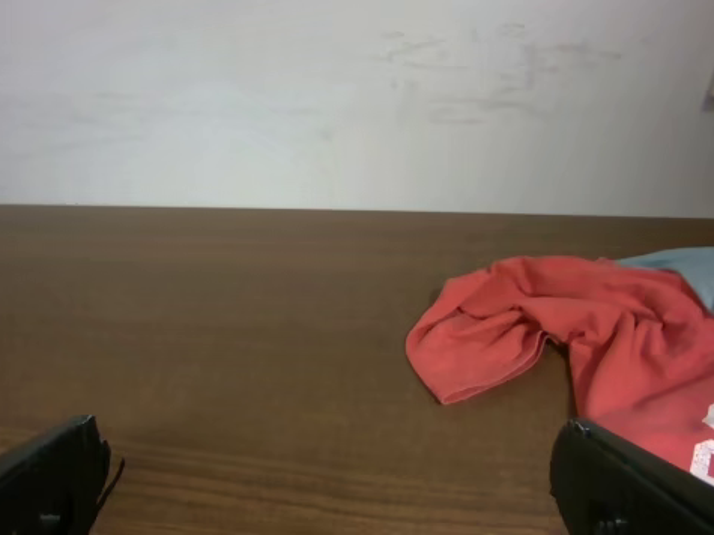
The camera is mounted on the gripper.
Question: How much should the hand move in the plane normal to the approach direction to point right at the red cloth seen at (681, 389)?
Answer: The sideways and vertical offset from the gripper's axis to the red cloth seen at (681, 389) is 0.22 meters to the right and 0.13 meters down.

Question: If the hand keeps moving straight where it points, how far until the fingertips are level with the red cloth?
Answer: To be level with the red cloth, the gripper must still advance 0.17 meters.

